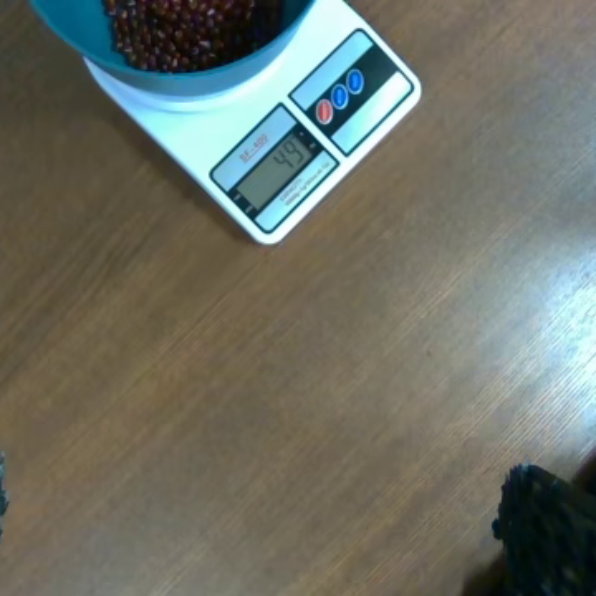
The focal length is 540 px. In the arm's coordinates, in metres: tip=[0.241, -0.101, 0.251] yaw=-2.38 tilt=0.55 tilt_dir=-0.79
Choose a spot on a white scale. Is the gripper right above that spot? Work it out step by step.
White scale: pixel (269, 141)
Where the gripper would land: (263, 388)
Gap right in the picture ≈ 0.002 m
Gap up in the picture ≈ 0.160 m
Picture right, in the arm's axes = (cos(yaw), sin(yaw)) = (cos(-2.38), sin(-2.38)) = (-0.724, -0.690)
Picture up, in the arm's axes = (-sin(yaw), cos(yaw)) = (0.690, -0.724)
Move = gap right × picture right + gap up × picture up = 0.002 × (-0.724, -0.690) + 0.160 × (0.690, -0.724) = (0.109, -0.117) m
Goal = tip + move = (0.241, -0.101) + (0.109, -0.117) = (0.350, -0.218) m
Distance to move = √(0.109² + (-0.117)²) = 0.160 m
Lined up (within 0.02 m)? 0.160 ≥ 0.02, so no
